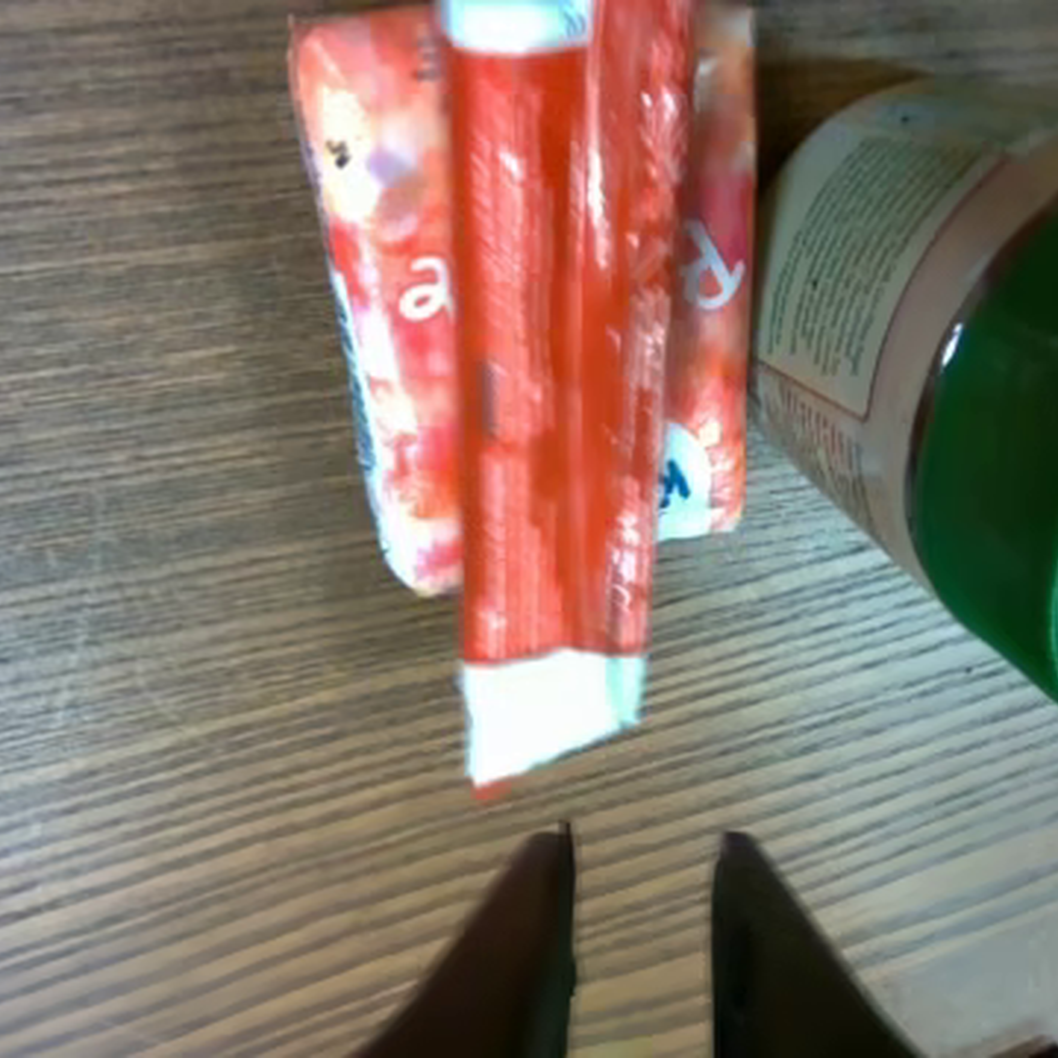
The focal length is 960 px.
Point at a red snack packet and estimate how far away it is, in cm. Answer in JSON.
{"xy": [571, 69], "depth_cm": 9.6}
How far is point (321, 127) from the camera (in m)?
0.099
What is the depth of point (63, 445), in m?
0.134
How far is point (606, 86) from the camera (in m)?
0.097
